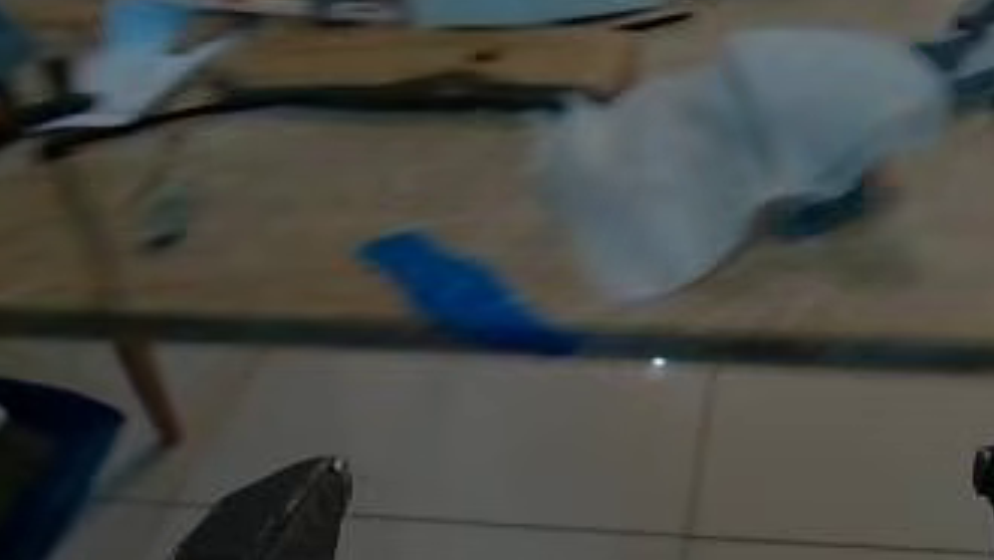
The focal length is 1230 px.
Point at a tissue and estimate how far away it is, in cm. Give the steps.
Position in the image: (742, 140)
Opposite edges: (566, 231), (906, 42)
Size in pixels = sqrt((906 - 566)^2 + (231 - 42)^2) = 389 px
Physical size: about 9.9 cm
Depth = focal length * physical size / size in pixels = 1230 * 9.9 / 389 = 31.3 cm
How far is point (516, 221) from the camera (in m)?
0.32
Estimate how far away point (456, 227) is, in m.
0.32
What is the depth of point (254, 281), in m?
0.32
